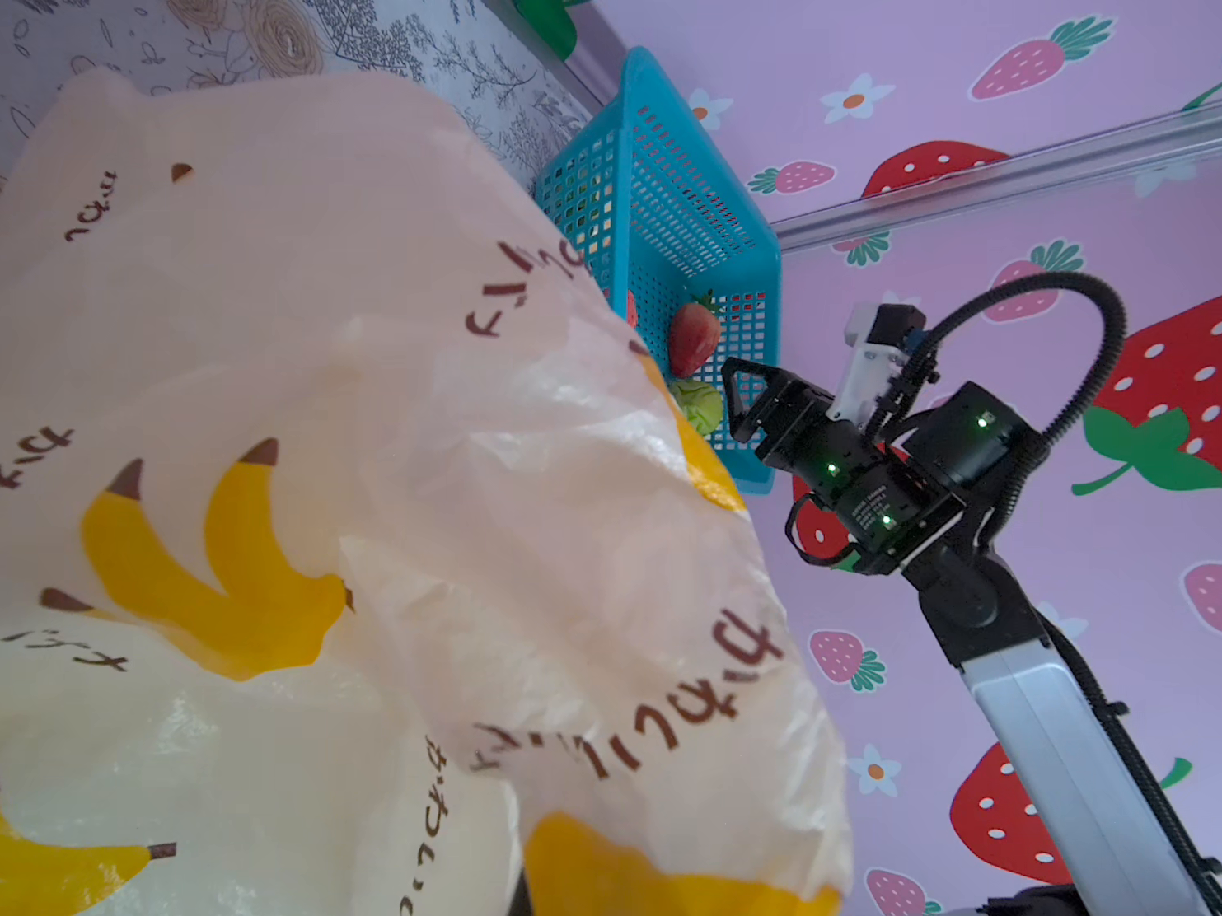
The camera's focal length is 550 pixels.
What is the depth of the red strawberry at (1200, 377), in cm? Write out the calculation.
Actual size ≈ 17.1 cm
Endpoints: (1198, 306), (1205, 487)
Size in the image = √((1205 - 1198)² + (487 - 306)²) = 181 px
Depth = focal length · actual size / size in the image = 550 · 17.1 / 181 = 52.0 cm
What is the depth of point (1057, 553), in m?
0.618
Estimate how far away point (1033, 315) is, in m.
0.630
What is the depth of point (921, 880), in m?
0.699
